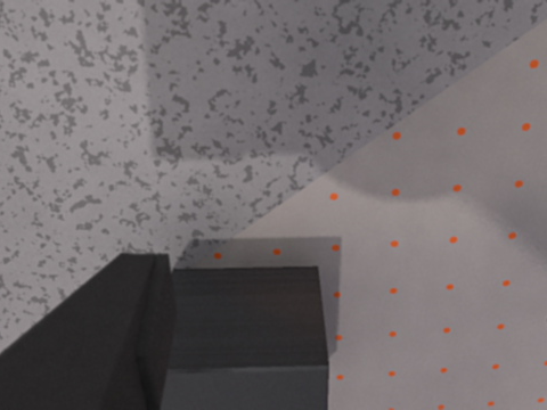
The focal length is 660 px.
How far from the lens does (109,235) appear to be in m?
0.193

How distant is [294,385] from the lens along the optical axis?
16.4 centimetres

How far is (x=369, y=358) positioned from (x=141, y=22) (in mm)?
128

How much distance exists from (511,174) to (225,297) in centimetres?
8.8

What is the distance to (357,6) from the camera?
160 mm

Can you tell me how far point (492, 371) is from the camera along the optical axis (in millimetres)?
222

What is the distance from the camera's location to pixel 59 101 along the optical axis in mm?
172

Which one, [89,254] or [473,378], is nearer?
[89,254]

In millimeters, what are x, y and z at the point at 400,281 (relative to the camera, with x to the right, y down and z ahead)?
(39, 24, 203)

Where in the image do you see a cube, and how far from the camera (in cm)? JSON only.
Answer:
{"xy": [247, 341], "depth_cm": 17.0}

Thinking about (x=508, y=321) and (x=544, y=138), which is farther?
(x=508, y=321)

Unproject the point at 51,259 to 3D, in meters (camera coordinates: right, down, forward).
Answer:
(-0.065, 0.016, 0.197)

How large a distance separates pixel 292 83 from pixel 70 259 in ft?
0.278

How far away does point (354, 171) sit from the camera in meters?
0.183

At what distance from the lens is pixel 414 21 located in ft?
0.532

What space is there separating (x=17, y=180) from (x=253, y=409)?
8.9cm

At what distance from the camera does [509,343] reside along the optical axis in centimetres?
21.6

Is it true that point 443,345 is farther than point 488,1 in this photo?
Yes
